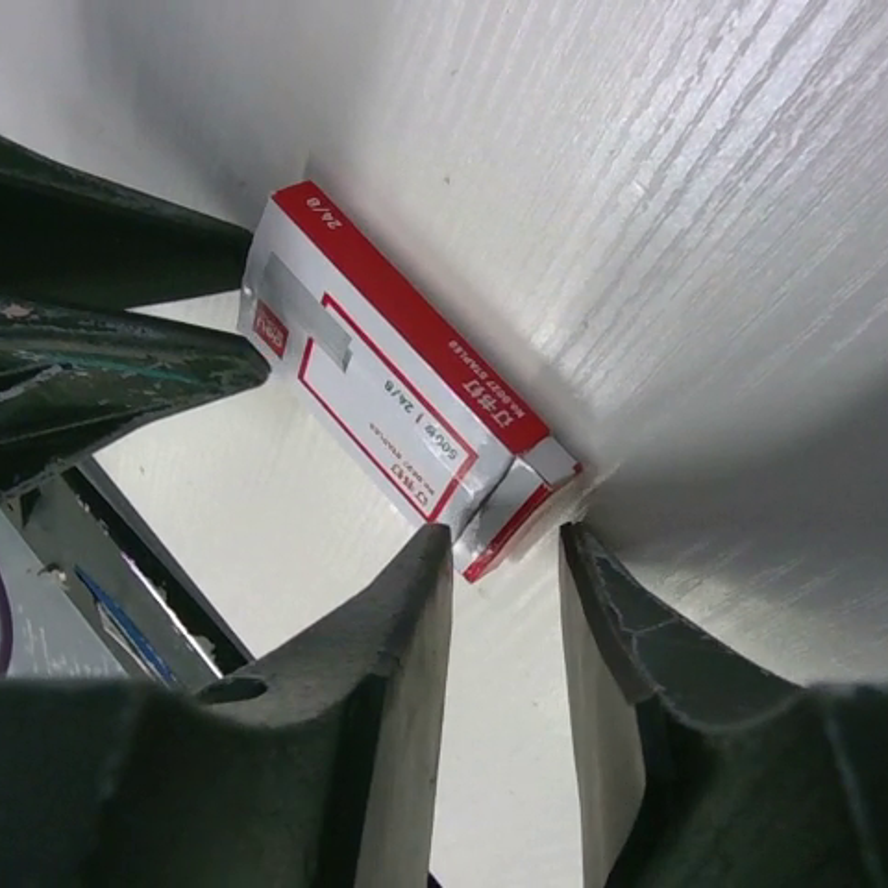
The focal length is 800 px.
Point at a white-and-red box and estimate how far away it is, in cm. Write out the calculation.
Position in the image: (465, 457)
Opposite edges: (254, 237), (524, 521)
Span in the image = sqrt((524 - 254)^2 + (521 - 237)^2) = 392 px
Physical span: about 7.6 cm
Depth = focal length * physical span / span in the image = 800 * 7.6 / 392 = 15.5 cm
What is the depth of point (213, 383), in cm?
15.6
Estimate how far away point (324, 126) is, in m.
0.14
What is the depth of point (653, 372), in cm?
12.3
